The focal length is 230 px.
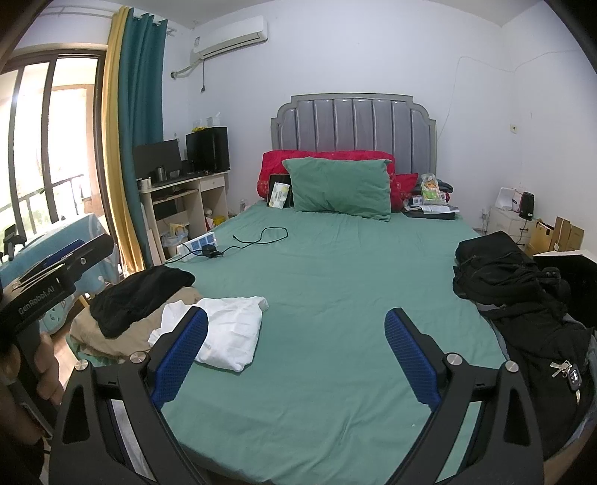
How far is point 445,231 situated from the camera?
1.008 meters

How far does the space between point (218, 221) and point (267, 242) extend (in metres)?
1.247

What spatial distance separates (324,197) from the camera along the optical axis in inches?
52.15

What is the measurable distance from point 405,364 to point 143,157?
2068 mm

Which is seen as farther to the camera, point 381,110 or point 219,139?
point 219,139

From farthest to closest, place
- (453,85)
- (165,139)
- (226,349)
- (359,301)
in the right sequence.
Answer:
(165,139) > (453,85) > (359,301) > (226,349)

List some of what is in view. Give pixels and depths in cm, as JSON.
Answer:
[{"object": "black garment", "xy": [138, 295], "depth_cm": 50.6}, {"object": "folded white garment", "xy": [228, 338], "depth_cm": 43.2}, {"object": "green bed", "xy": [328, 299], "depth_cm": 61.5}]

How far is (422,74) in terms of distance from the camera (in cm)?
132.0

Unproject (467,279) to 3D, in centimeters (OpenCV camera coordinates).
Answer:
(50.5, 9.7, 55.1)

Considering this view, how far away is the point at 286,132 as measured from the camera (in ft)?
5.965

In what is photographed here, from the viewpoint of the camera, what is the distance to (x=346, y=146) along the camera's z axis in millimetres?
1745

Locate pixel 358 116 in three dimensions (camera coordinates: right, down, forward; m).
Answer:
(0.490, -1.052, 1.608)

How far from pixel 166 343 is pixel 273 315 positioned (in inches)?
19.74

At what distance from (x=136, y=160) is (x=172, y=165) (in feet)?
1.254

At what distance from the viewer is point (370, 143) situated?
1.678 meters

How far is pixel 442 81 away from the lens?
50.82 inches

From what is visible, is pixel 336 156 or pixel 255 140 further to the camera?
pixel 255 140

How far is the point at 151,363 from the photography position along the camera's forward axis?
68mm
